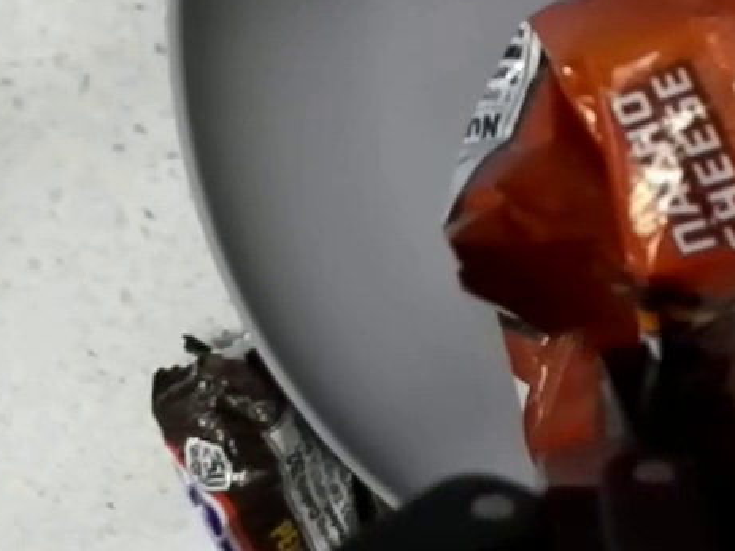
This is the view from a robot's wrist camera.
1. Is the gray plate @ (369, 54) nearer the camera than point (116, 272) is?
Yes.
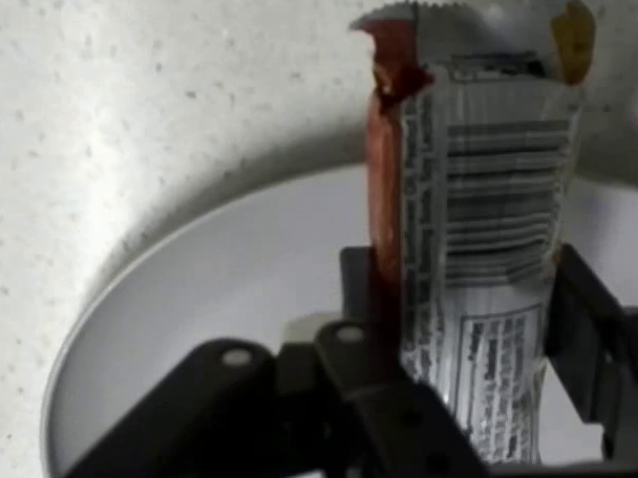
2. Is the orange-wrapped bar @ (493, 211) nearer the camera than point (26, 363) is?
Yes.
